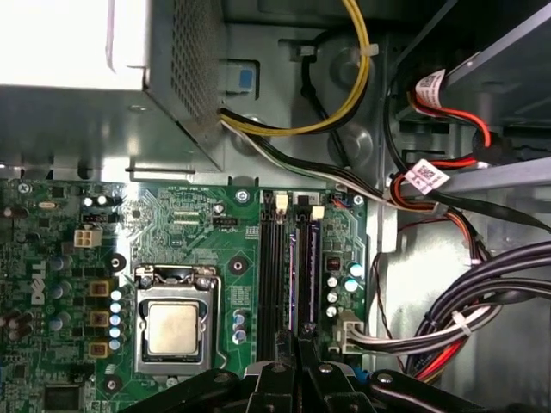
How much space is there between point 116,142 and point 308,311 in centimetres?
14.2

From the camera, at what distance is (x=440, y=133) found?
0.22 metres

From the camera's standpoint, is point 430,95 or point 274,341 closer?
point 430,95

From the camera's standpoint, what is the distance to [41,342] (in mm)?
206

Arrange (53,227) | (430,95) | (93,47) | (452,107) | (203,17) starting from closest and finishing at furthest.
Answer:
1. (93,47)
2. (203,17)
3. (430,95)
4. (452,107)
5. (53,227)

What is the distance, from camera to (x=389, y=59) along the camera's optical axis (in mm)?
224

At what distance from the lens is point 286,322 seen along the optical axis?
0.21 metres

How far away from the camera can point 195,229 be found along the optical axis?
21.1 cm

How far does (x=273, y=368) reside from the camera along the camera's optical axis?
10.7 cm

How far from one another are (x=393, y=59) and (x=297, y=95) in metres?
0.07

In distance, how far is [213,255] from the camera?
0.21 meters

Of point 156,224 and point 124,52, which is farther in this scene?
point 156,224

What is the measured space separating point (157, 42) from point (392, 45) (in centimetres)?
19.3

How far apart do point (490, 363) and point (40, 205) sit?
0.32 metres

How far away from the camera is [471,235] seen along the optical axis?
18.4 cm

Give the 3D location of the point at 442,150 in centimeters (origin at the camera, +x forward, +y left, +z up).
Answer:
(22.3, -11.1, 4.0)

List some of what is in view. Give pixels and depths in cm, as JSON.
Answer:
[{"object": "processor socket", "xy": [173, 327], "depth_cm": 20.5}]

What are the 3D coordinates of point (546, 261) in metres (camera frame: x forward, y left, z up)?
(0.146, -0.118, -0.022)
